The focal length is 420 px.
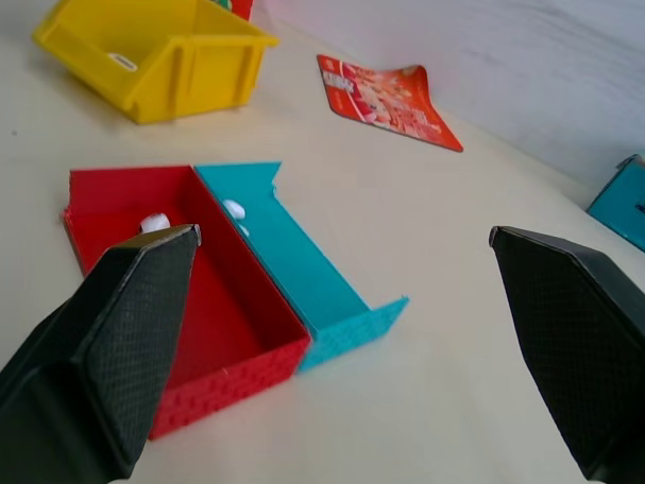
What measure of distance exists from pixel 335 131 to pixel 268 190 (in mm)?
208

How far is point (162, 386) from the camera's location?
0.079 meters

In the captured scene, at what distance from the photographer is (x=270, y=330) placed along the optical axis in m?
0.229

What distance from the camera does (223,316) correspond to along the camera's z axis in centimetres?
23.6

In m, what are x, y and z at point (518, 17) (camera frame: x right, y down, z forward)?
(0.326, -0.376, 0.694)

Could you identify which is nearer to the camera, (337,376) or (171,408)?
(171,408)

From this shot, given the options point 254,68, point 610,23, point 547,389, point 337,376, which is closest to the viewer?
point 547,389

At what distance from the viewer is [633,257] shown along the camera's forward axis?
0.535 meters

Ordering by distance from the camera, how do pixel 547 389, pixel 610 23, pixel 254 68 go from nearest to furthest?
pixel 547 389 < pixel 254 68 < pixel 610 23

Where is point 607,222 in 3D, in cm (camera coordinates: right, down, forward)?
(40.8, -2.8, 60.0)

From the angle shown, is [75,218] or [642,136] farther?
[642,136]

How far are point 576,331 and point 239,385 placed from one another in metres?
0.155

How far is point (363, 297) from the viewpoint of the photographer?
0.288 m

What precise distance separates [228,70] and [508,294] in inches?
15.09

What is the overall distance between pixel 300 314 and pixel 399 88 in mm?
654

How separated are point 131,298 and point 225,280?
19.1 cm

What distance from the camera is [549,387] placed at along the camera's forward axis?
7.8 cm

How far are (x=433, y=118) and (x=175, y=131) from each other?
469mm

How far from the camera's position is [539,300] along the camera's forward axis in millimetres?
81

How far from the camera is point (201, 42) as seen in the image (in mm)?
349

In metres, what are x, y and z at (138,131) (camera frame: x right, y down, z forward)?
(-0.156, -0.095, 0.352)

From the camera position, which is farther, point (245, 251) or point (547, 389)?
point (245, 251)

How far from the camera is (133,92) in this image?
0.333 m
